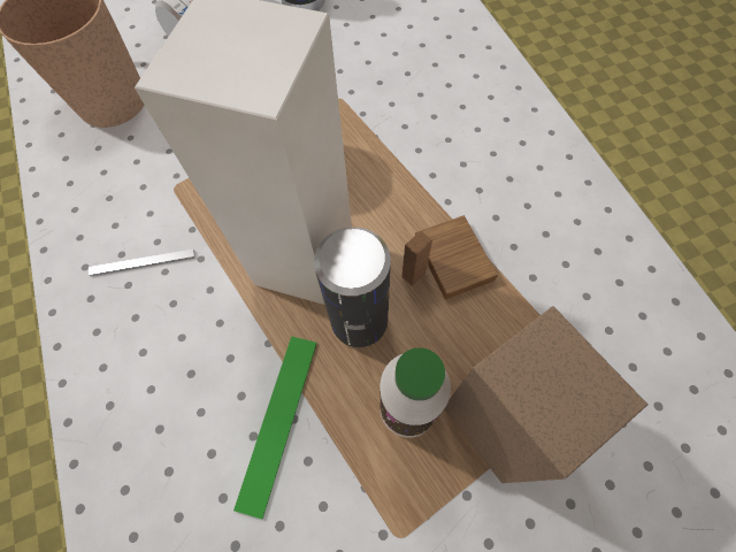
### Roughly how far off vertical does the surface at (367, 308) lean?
0 deg

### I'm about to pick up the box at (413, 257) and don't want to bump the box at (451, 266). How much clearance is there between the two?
5 mm

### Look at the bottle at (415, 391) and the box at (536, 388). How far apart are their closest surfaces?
6 mm

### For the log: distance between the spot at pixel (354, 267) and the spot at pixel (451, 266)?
158 mm

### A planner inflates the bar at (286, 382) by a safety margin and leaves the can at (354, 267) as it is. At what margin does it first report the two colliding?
18 mm

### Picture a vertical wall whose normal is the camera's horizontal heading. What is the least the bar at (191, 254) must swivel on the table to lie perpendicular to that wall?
82 deg

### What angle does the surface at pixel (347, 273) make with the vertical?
90 deg

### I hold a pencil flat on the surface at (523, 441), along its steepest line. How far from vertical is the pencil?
0 deg

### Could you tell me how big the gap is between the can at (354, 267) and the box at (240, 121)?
7 mm

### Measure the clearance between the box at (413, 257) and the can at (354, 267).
34 mm

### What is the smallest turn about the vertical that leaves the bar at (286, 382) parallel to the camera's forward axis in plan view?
17 deg

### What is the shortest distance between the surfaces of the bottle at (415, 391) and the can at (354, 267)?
40 mm

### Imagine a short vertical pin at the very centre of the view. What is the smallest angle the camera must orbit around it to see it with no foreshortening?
66 deg

